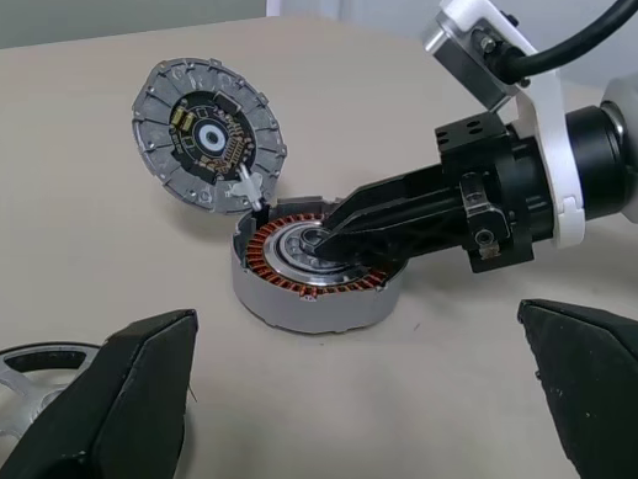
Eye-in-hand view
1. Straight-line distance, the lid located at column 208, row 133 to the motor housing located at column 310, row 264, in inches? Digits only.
3.5
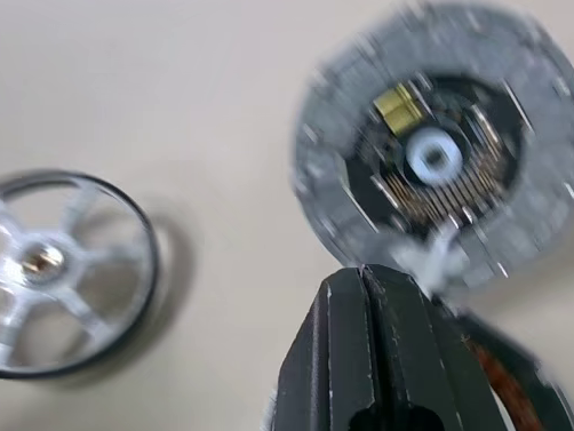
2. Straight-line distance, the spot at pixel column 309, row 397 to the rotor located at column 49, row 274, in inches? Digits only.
6.5
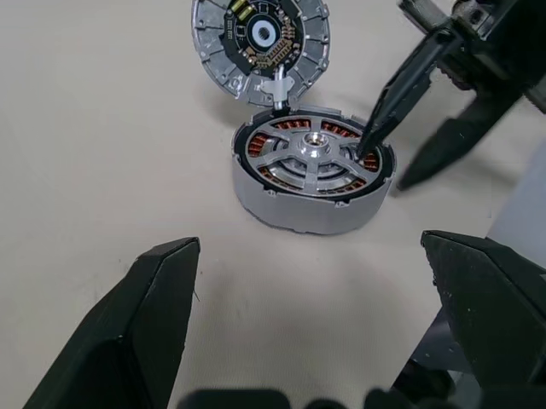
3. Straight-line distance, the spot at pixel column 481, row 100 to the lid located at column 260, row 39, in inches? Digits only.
4.9
